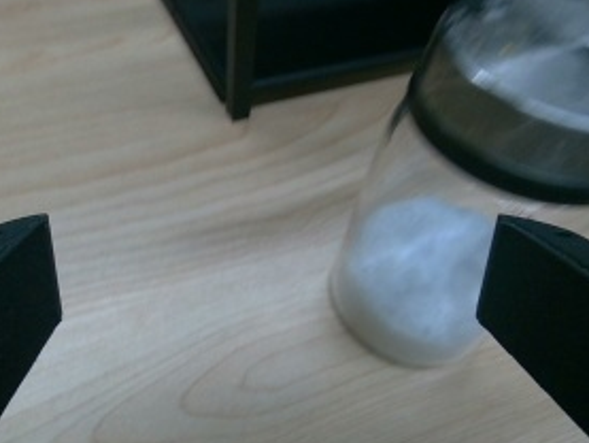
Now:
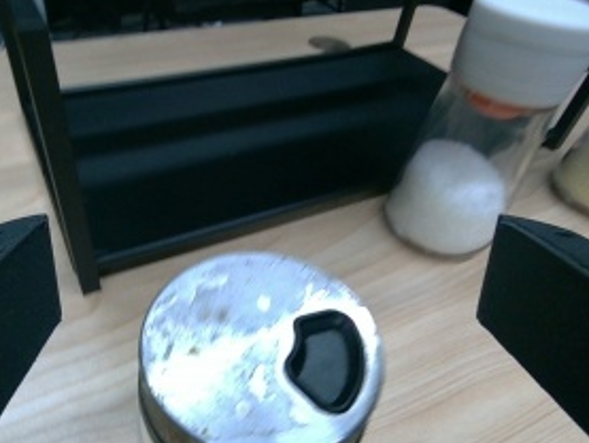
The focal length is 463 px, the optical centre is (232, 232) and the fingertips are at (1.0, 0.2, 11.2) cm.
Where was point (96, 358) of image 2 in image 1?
[255, 175]
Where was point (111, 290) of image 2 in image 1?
[260, 119]
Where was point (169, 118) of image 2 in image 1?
out of view
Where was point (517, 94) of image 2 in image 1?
out of view
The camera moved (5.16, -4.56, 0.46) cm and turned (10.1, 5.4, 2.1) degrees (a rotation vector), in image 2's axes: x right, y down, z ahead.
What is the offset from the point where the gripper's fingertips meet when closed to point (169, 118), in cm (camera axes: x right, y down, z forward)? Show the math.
In image 1: out of view, so can't triangulate
Depth ≈ 34.5 cm
Right of the camera = (x - centre x) * depth / focal length = (169 - 232) * 34.5 / 463 = -4.7 cm
Down from the camera = (y - centre y) * depth / focal length = (118 - 232) * 34.5 / 463 = -8.5 cm
From the fingertips = (right, down, depth) - fingertips = (-4.7, -8.5, 34.5) - (1.0, 0.2, 11.2) = (-5.7, -8.7, 23.3) cm
Is that point where the fingertips would close? no
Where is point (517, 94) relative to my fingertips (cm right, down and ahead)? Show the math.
In image 1: out of view, so can't triangulate
Depth ≈ 22.7 cm
Right of the camera = (x - centre x) * depth / focal length = (517 - 232) * 22.7 / 463 = 14.0 cm
Down from the camera = (y - centre y) * depth / focal length = (94 - 232) * 22.7 / 463 = -6.8 cm
From the fingertips = (right, down, depth) - fingertips = (14.0, -6.8, 22.7) - (1.0, 0.2, 11.2) = (13.0, -7.0, 11.5) cm
Is that point where the fingertips would close? no
